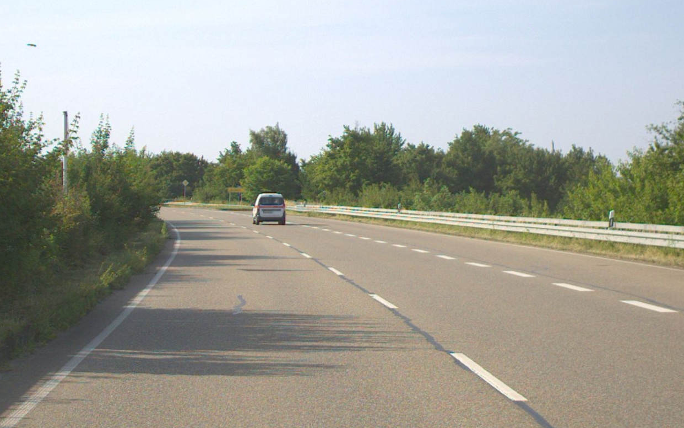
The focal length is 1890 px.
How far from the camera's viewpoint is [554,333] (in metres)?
21.0

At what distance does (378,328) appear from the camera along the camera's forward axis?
21848 millimetres

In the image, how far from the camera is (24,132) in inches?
840

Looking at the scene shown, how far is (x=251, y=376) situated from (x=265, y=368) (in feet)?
2.76

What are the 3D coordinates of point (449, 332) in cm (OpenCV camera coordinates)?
(121, 131, 2117)

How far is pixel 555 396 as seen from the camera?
14494 millimetres

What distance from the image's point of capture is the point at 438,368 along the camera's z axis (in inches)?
663

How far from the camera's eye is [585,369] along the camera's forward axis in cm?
1686

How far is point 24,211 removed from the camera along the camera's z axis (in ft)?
70.6

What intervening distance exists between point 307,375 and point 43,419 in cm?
373

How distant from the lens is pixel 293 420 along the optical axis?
1288 centimetres

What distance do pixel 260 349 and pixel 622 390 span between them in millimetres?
4899

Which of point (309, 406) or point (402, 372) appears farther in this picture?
point (402, 372)

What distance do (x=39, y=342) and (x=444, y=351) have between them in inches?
161

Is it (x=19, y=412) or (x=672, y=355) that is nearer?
(x=19, y=412)

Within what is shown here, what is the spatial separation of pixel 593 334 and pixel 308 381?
621 centimetres

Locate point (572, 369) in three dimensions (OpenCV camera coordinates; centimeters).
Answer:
(205, 137, 1686)

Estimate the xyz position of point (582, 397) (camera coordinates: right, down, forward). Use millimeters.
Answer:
(1843, 1393, 14506)

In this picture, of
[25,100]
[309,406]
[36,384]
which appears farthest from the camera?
[25,100]

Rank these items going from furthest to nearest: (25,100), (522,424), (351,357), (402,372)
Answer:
(25,100) > (351,357) > (402,372) > (522,424)

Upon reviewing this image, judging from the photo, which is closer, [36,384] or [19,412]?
[19,412]

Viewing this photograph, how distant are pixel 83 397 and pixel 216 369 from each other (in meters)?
2.40

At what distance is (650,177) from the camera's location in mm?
68806
